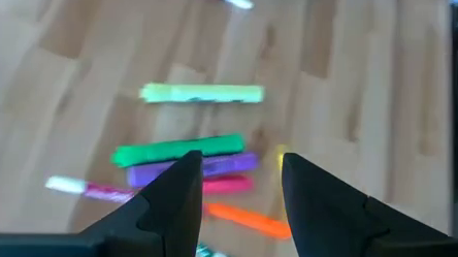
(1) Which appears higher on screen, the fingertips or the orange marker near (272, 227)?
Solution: The fingertips
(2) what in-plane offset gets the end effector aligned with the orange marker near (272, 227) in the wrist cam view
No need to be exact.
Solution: Right 2 inches, down 6 inches
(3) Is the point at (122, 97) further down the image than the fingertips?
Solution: No
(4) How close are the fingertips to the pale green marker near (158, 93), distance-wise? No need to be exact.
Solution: Roughly 9 inches
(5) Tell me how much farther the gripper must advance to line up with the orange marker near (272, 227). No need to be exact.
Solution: Roughly 6 inches
